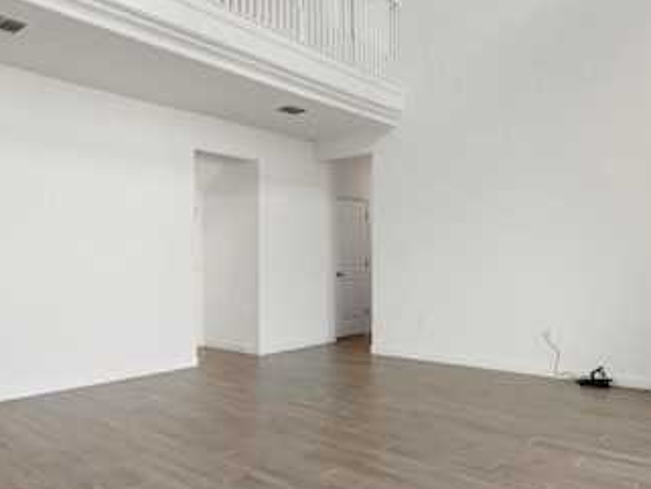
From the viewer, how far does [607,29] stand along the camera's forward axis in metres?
5.57

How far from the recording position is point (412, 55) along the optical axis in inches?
262

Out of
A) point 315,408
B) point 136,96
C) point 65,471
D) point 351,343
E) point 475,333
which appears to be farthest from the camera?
point 351,343

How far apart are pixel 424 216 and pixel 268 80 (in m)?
2.58

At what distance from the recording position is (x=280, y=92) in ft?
16.8

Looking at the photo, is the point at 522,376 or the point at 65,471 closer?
the point at 65,471

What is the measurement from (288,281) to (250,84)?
9.49ft

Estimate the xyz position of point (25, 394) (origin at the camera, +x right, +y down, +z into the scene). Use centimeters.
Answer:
(-245, 123, 405)

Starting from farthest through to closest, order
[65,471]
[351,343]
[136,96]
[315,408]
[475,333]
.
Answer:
[351,343], [475,333], [136,96], [315,408], [65,471]

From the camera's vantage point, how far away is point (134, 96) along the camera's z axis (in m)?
5.02

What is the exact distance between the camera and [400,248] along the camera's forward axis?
264 inches

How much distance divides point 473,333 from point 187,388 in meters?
3.15

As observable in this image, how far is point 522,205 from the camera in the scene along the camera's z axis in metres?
5.93

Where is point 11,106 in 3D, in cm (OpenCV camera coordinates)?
(-256, -113, 410)

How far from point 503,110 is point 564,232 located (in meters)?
1.37

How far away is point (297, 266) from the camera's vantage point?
714cm

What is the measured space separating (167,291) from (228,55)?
241 centimetres

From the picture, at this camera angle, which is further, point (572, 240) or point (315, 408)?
point (572, 240)

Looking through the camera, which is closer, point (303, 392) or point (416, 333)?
point (303, 392)

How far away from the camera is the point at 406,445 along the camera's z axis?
3.44m

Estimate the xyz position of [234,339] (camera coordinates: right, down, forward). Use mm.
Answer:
(-1195, 1218, 6818)

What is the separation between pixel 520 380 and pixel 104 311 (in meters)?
3.95

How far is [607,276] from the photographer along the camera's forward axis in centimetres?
549
